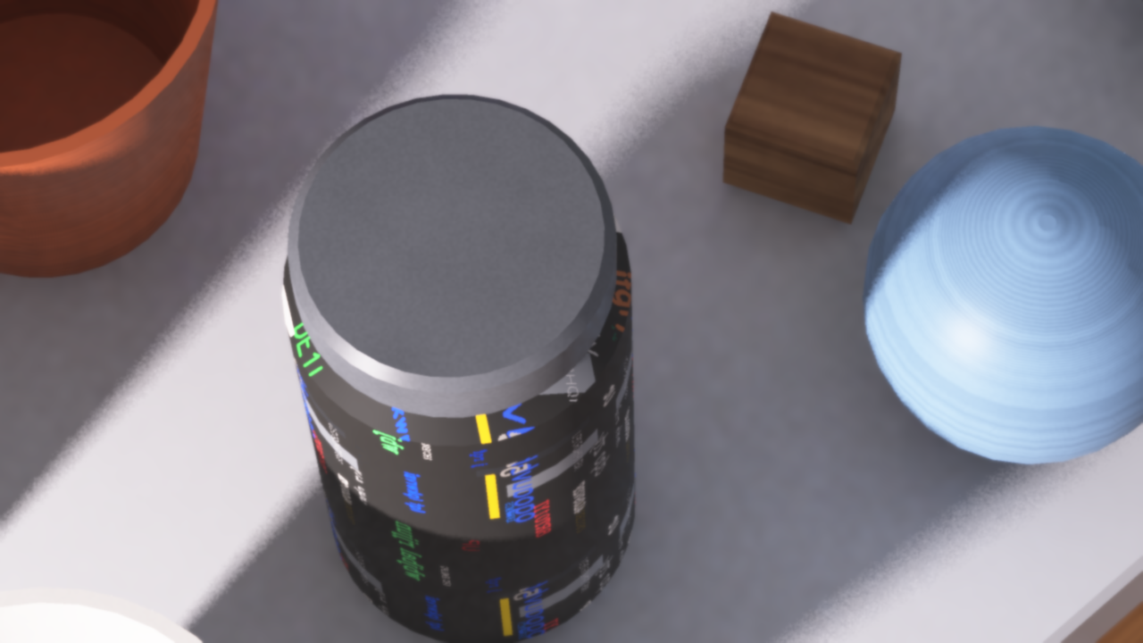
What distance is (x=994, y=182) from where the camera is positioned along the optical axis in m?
0.741

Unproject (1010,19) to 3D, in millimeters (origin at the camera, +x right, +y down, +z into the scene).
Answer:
(94, -65, 827)

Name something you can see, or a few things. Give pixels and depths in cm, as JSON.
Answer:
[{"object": "cube", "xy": [811, 117], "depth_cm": 78.6}, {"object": "jar", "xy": [466, 365], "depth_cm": 65.3}]

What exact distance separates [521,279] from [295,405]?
14.6cm

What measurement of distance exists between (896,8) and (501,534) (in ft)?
0.587

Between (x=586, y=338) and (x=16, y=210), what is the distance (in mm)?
149

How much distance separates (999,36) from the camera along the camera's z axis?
825mm

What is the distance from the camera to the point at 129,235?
0.798m

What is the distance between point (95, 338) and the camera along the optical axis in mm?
801

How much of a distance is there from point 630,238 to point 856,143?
0.055 meters

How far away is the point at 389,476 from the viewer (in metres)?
0.689

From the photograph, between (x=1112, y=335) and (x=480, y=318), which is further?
(x=1112, y=335)

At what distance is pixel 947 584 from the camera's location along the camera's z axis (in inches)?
30.54

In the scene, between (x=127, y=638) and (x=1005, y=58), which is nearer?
(x=127, y=638)

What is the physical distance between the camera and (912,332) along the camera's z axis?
29.30 inches

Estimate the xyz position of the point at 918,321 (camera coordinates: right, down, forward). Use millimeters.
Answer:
(67, 0, 742)

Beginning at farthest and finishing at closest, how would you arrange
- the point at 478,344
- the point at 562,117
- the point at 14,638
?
the point at 562,117
the point at 14,638
the point at 478,344

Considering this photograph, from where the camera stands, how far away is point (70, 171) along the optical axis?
0.741 metres
